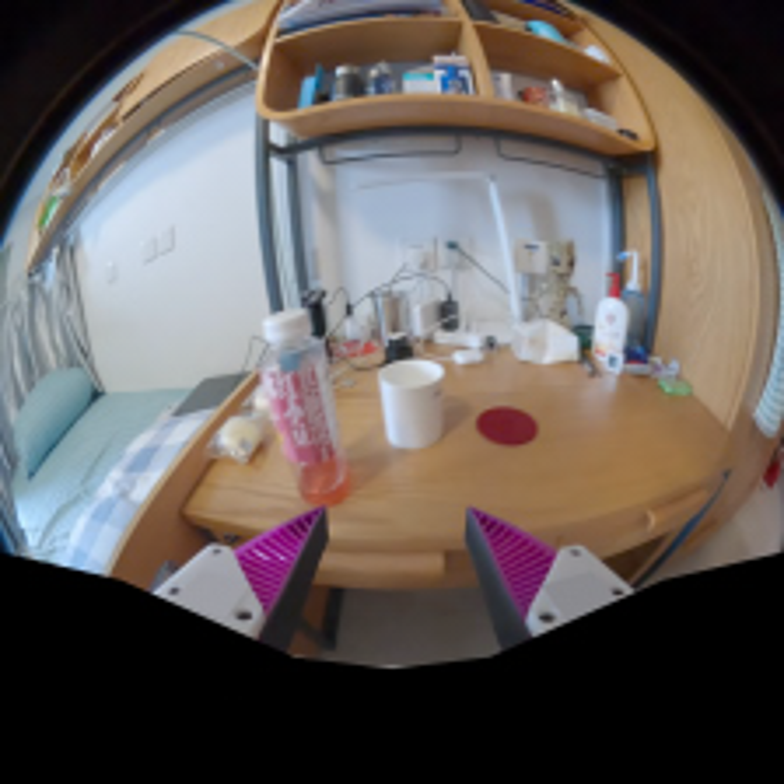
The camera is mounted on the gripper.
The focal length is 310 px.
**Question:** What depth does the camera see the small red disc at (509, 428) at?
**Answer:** approximately 38.2 cm

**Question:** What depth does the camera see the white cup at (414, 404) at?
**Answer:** approximately 33.2 cm

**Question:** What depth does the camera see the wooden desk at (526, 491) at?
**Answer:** approximately 28.4 cm

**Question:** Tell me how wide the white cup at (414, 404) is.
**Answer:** approximately 6.7 cm

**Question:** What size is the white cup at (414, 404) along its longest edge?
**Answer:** approximately 10.6 cm

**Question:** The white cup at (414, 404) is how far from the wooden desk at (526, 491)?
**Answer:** approximately 15.4 cm

